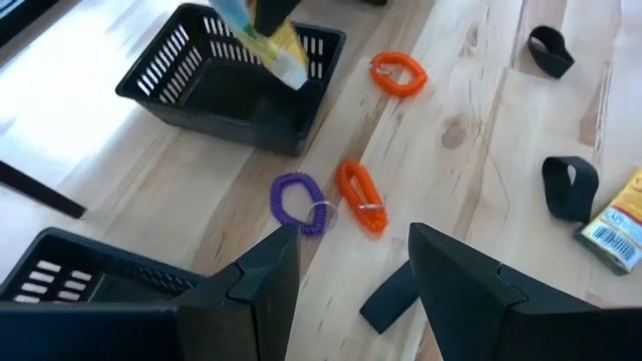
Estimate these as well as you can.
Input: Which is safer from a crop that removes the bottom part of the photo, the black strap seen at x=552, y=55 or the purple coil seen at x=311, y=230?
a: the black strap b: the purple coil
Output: a
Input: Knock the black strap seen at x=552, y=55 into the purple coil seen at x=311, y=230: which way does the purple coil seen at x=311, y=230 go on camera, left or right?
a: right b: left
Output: b
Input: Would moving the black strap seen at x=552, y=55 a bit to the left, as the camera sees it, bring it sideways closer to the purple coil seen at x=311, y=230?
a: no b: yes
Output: b
